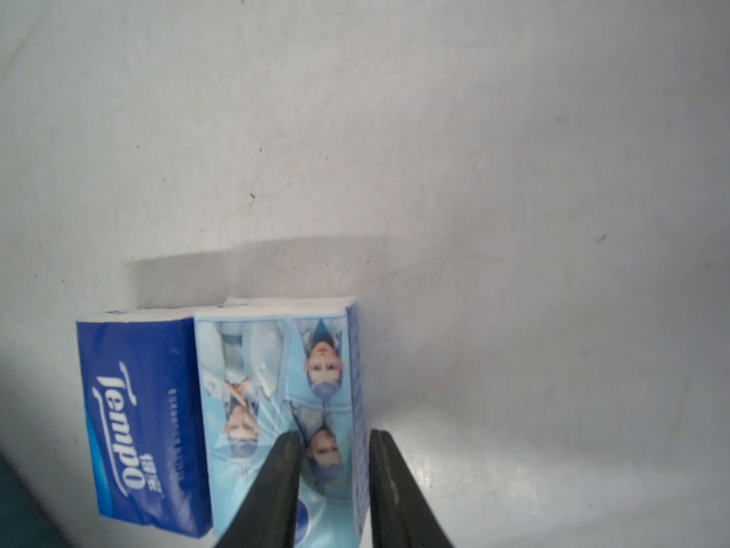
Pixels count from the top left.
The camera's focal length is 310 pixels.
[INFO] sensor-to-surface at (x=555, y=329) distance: 10 centimeters
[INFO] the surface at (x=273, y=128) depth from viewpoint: 11 centimeters
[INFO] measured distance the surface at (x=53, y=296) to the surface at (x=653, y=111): 25 centimeters
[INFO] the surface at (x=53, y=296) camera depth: 14 centimeters
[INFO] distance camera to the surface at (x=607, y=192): 10 centimeters
